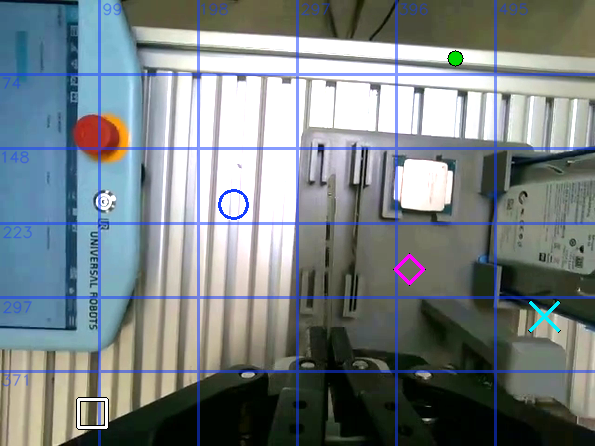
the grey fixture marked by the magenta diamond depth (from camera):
12.7 inches
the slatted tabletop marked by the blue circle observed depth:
13.1 inches
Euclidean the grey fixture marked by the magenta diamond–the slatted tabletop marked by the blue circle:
6.6 inches
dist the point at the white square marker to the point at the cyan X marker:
16.8 inches
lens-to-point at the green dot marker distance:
12.8 inches
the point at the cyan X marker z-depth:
13.2 inches
